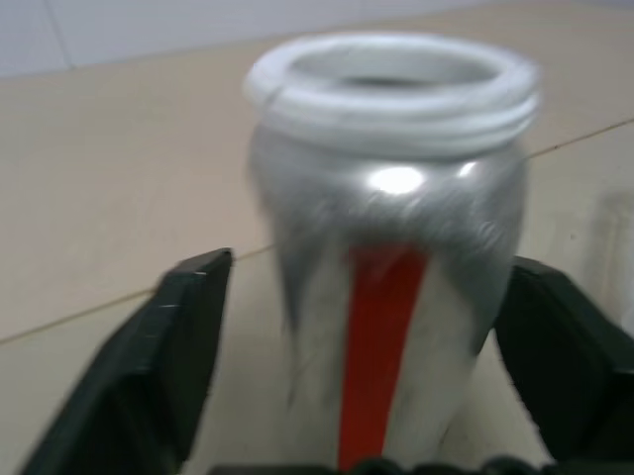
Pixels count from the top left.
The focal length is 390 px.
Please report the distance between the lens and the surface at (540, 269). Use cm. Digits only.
7.9
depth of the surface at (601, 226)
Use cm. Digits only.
18.5
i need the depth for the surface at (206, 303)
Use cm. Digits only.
7.8
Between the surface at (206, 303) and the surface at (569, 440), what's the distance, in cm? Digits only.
7.0
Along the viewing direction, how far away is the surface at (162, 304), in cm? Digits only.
6.8
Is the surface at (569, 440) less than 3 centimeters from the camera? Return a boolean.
false
